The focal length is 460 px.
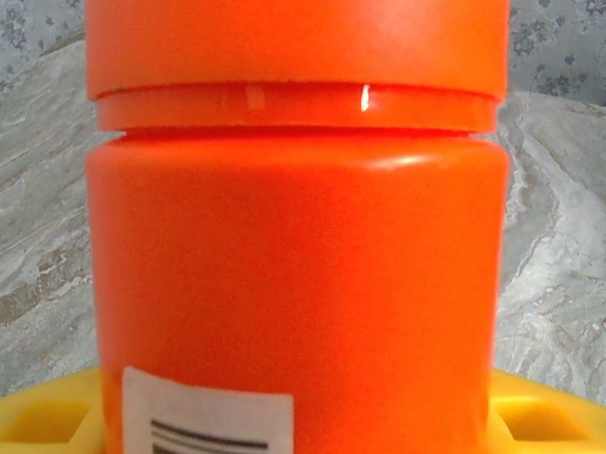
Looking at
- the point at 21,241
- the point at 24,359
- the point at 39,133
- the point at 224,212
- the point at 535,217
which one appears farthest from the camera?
the point at 39,133

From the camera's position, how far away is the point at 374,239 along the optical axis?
46 mm

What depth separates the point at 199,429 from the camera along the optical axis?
5.1 centimetres

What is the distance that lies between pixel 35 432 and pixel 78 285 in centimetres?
33.4

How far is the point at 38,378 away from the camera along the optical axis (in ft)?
1.05

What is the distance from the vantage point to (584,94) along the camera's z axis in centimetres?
62.0

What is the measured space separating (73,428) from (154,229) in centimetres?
4.2

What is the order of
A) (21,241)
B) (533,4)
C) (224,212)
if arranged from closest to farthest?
(224,212) → (21,241) → (533,4)

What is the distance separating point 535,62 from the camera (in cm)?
60.7

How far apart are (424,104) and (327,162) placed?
1.3 centimetres

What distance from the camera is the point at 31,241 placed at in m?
0.39

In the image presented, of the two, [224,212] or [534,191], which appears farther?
[534,191]

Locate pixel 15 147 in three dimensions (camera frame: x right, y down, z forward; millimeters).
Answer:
(-298, -82, 462)

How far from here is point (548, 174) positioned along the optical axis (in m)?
0.48

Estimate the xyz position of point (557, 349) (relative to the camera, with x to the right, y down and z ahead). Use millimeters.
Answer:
(193, 93, 360)

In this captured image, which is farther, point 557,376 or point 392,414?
point 557,376

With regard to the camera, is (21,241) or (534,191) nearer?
(21,241)

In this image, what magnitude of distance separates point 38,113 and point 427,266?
559 millimetres

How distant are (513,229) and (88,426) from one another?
1.411 ft

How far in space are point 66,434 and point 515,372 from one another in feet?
1.13

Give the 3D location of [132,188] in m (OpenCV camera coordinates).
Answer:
(-0.018, -0.004, 0.049)

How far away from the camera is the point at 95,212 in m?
0.06

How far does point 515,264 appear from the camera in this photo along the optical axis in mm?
408
